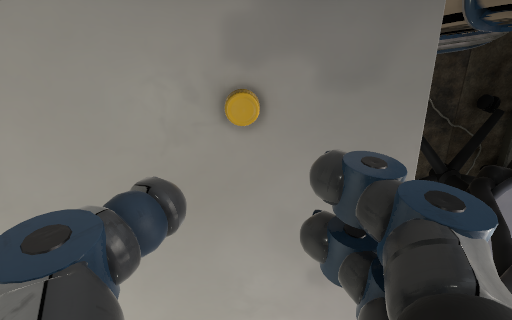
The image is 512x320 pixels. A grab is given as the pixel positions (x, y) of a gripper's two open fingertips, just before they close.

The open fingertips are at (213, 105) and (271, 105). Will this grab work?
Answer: Yes

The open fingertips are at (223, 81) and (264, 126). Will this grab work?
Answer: Yes

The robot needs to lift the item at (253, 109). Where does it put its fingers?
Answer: [[213, 105], [271, 106]]

